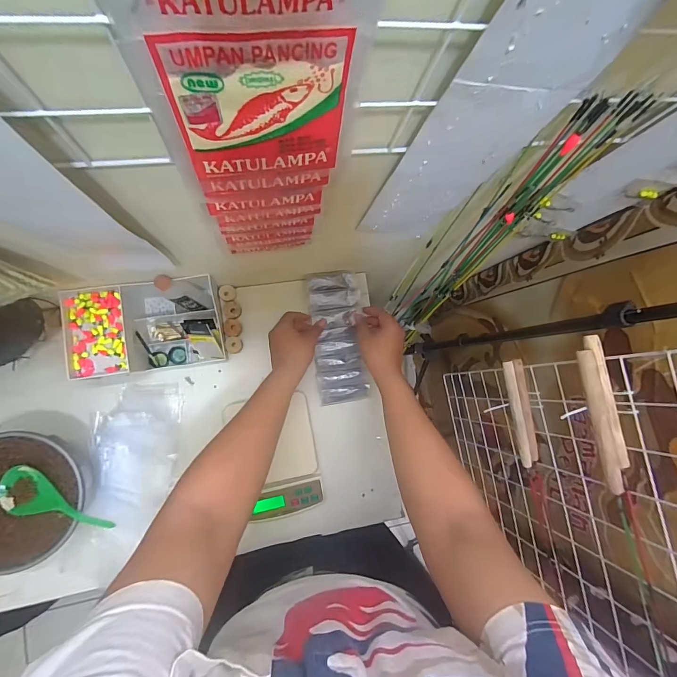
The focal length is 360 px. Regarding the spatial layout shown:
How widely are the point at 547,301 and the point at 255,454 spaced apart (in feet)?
2.081

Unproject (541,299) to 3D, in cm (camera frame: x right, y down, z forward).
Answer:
(41.6, -8.1, 73.7)

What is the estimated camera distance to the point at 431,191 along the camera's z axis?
15.40 inches

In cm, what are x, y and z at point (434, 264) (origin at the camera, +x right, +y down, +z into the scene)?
(15.1, -11.6, 56.6)

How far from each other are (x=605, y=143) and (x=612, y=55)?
121 mm

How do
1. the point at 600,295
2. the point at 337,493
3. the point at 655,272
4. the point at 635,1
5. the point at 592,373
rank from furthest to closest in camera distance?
the point at 337,493, the point at 600,295, the point at 655,272, the point at 592,373, the point at 635,1

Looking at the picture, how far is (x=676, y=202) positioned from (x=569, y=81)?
0.390 meters

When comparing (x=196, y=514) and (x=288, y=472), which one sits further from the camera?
(x=288, y=472)

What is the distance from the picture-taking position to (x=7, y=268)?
0.385 m

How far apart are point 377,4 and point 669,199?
0.543 m

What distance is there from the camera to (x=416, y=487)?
1.509ft

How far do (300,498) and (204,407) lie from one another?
24.3 centimetres

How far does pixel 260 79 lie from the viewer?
0.193m

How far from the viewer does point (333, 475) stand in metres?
0.698

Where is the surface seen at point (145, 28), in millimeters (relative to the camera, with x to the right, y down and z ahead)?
(-86, -138, 159)

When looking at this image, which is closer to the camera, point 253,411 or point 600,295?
point 253,411

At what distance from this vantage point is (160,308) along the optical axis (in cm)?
67.8

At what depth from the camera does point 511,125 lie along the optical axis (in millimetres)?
280

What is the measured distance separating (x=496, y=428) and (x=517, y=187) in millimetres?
576

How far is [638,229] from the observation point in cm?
52.6

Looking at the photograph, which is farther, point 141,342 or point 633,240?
point 141,342

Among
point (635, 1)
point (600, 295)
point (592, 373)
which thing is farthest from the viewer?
point (600, 295)

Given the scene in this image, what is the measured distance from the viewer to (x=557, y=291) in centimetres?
68.6
